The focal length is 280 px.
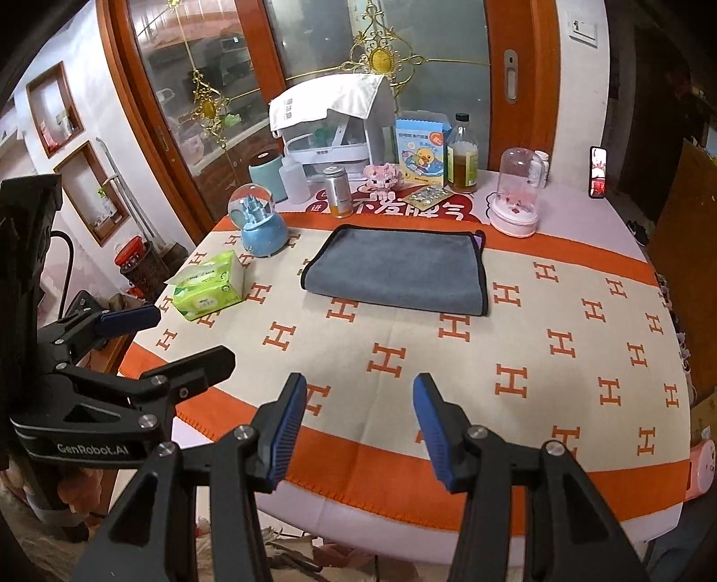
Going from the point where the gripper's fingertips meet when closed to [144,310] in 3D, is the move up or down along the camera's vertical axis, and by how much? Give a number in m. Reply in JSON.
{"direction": "up", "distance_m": 0.035}

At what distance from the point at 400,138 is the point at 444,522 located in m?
0.75

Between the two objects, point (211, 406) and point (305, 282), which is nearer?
point (211, 406)

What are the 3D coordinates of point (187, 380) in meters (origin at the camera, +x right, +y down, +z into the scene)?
(-0.077, 0.033, 0.103)

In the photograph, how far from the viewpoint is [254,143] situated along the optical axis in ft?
3.41

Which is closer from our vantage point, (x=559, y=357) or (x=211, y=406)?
(x=559, y=357)

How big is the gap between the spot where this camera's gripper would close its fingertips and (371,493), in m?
0.23

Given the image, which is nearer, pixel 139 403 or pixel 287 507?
pixel 139 403

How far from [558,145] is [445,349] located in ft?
2.32

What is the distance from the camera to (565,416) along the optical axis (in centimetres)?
26.9

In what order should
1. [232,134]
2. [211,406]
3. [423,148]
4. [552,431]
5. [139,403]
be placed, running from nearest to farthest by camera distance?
[139,403]
[552,431]
[211,406]
[423,148]
[232,134]

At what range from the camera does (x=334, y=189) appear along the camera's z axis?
54.7cm

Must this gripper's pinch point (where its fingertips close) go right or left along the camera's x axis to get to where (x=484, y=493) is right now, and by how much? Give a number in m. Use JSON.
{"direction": "right", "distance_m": 0.030}

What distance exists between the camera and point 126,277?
113.8cm

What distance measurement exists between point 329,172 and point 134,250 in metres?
1.30

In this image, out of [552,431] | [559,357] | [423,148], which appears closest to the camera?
[552,431]

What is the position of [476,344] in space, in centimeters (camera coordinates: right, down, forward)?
(16.6, 5.1, 36.2)

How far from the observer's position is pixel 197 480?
59 mm

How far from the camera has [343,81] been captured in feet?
1.63

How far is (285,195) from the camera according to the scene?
2.302 ft

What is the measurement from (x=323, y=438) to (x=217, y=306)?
322 millimetres

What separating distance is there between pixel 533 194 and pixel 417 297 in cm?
32.1

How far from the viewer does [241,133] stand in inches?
35.91

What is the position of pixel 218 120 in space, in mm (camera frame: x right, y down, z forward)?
(-569, -756, 803)

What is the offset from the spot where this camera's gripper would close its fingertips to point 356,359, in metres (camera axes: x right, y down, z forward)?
(-0.006, 0.035, 0.251)

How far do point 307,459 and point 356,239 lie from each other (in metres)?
0.40

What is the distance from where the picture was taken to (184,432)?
0.34m
